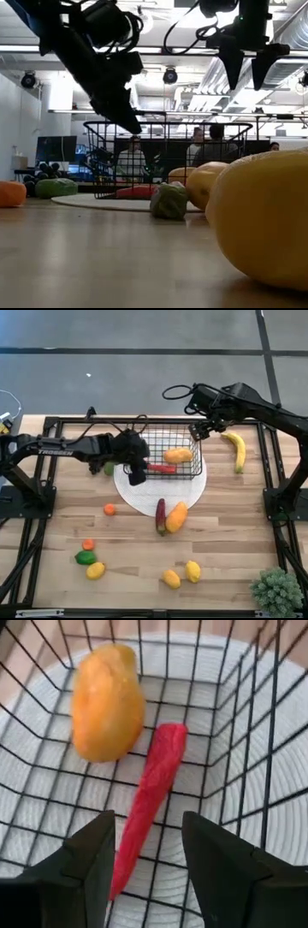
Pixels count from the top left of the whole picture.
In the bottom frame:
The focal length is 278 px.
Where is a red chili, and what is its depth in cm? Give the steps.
Location: (151, 791)
Endpoints: (120, 893), (175, 722)
Span in pixels = √((175 − 120)² + (893 − 722)²) = 180 px
Real span ≈ 13.7 cm
Depth = focal length × real span / span in pixels = 278 × 13.7 / 180 = 21.2 cm
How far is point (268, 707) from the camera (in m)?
0.24
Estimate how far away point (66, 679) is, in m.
0.27
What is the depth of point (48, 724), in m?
0.26
